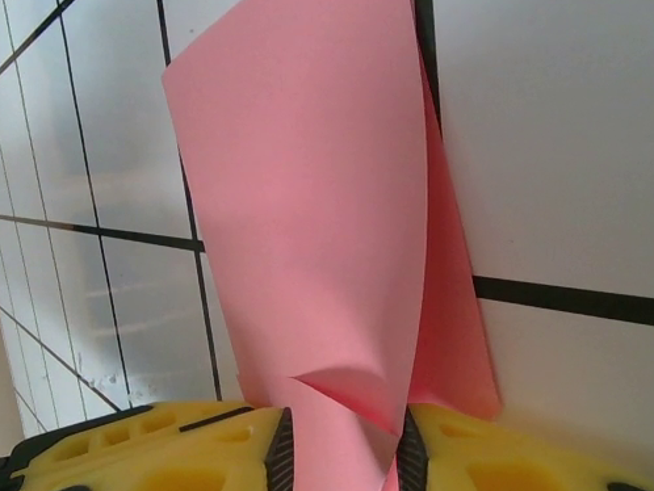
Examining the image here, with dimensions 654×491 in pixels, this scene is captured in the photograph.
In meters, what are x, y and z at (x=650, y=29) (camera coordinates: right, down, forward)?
(0.041, -0.027, 0.064)

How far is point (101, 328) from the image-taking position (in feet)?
0.91

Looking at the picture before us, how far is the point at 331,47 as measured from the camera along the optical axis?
0.11 meters

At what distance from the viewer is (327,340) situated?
126 millimetres

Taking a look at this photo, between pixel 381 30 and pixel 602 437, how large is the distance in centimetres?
7.8

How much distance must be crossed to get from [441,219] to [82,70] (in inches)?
7.56

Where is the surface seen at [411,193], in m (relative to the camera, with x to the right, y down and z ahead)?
(0.016, -0.010, 0.097)

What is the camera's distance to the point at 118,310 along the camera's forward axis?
0.25m

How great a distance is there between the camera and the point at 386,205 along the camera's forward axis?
0.336 feet

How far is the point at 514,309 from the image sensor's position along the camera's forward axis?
3.41 inches

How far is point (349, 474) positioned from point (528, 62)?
103 millimetres

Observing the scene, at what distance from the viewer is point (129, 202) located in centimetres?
20.9

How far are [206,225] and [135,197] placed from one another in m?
0.06

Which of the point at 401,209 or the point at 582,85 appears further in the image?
the point at 401,209

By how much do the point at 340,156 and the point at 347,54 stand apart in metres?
0.02

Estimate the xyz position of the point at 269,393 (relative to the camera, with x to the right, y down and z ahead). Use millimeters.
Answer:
(-17, 43, 152)

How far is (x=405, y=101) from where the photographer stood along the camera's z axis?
9.4 cm

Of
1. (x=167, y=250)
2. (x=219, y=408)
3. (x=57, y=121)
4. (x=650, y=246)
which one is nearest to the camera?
(x=650, y=246)

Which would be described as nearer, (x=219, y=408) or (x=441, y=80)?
(x=441, y=80)

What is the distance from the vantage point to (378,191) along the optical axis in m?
0.10

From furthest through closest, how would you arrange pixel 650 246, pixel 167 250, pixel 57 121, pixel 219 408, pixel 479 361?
pixel 57 121 → pixel 167 250 → pixel 219 408 → pixel 479 361 → pixel 650 246

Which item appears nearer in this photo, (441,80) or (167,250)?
(441,80)

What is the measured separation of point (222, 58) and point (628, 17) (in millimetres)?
100
